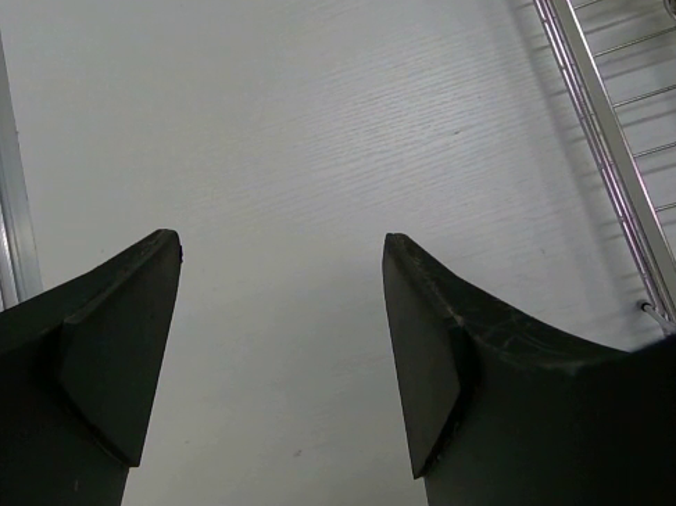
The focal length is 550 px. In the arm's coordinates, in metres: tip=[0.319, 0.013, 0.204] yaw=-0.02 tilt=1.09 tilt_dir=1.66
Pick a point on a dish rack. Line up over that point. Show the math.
Dish rack: pixel (658, 85)
Spot straight below the gripper: (357, 269)
Offset right in the image: about 0.178 m
Offset up in the image: about 0.104 m
Image right, in the arm's axes = (cos(yaw), sin(yaw)) = (cos(-0.02), sin(-0.02)) = (1.000, -0.020)
Image up, in the arm's axes = (-sin(yaw), cos(yaw)) = (0.020, 1.000)
Move = offset right * image right + offset up * image up = 0.178 * (1.000, -0.020) + 0.104 * (0.020, 1.000) = (0.180, 0.100) m
Goal = tip + move = (0.319, 0.013) + (0.180, 0.100) = (0.499, 0.113) m
Distance to move = sqrt(0.180^2 + 0.100^2) = 0.206 m
Already lined up (within 0.02 m)? 0.206 >= 0.02, so no
